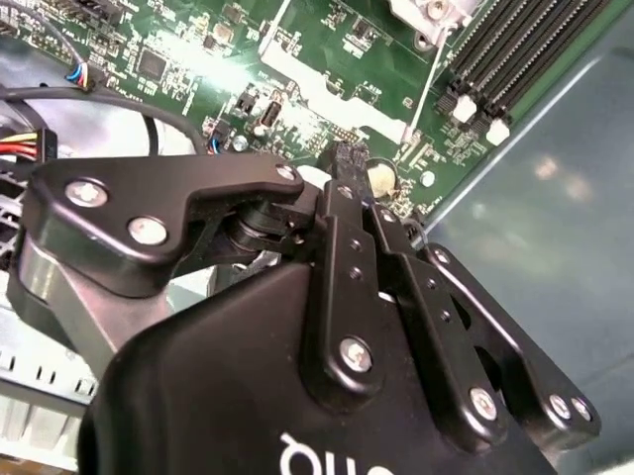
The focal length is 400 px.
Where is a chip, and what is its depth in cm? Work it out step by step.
Position in the image: (153, 64)
Edge pixels: (140, 59), (164, 71)
Span in the image = √((164 - 140)² + (71 - 59)²) = 27 px
Real span ≈ 1.2 cm
Distance = focal length · real span / span in the image = 400 · 1.2 / 27 = 17.8 cm
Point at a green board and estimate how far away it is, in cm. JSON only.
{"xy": [381, 71], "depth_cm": 17.9}
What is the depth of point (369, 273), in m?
0.093
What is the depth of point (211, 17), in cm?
16.8
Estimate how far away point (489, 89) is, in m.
0.179
